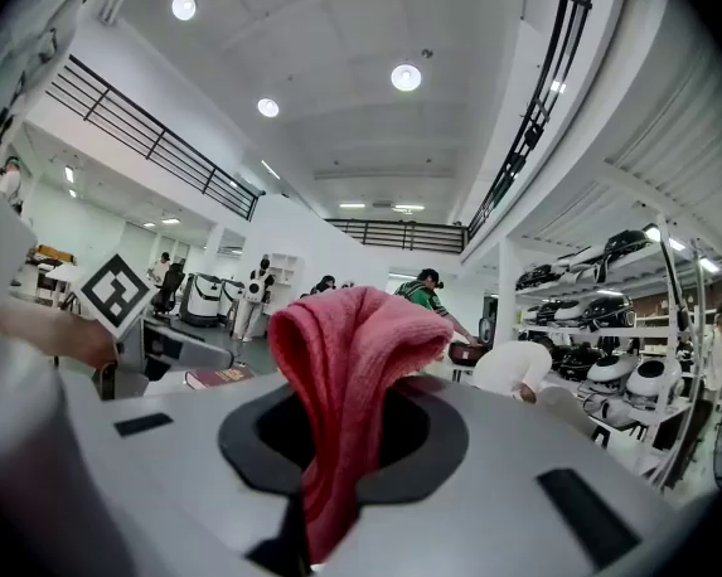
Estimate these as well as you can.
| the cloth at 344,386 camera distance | 7.9 centimeters |
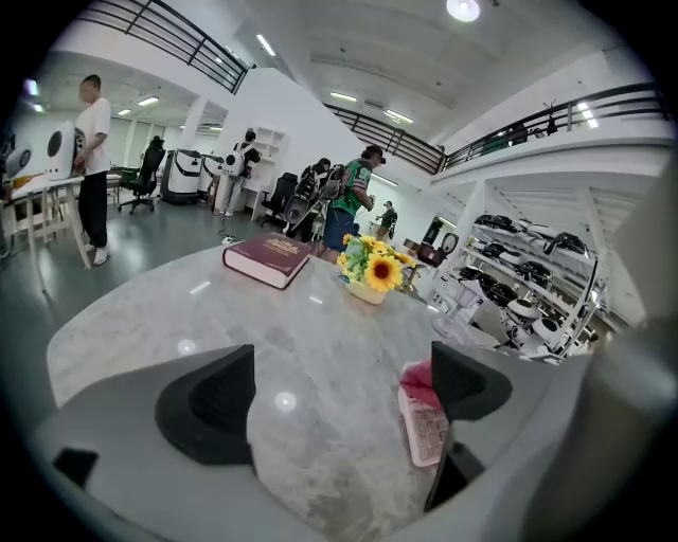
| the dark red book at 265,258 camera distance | 32.4 centimeters |
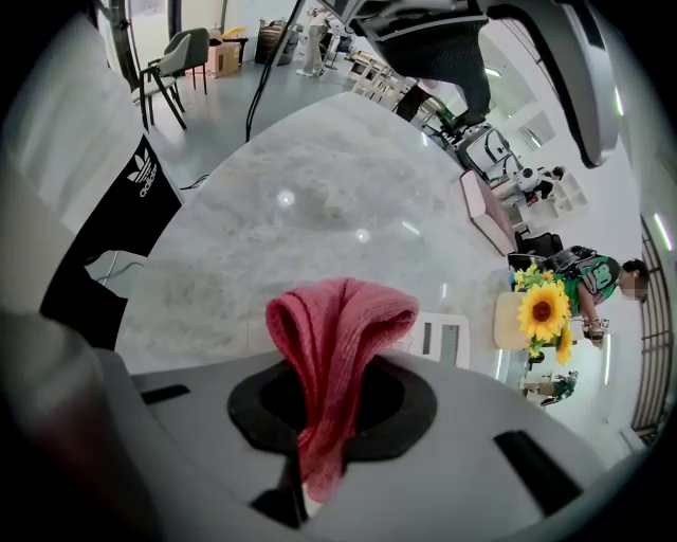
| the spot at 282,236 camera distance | 13.4 centimeters |
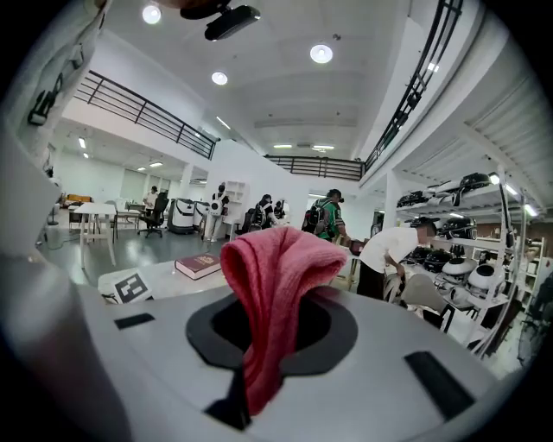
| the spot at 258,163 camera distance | 390.9 centimeters |
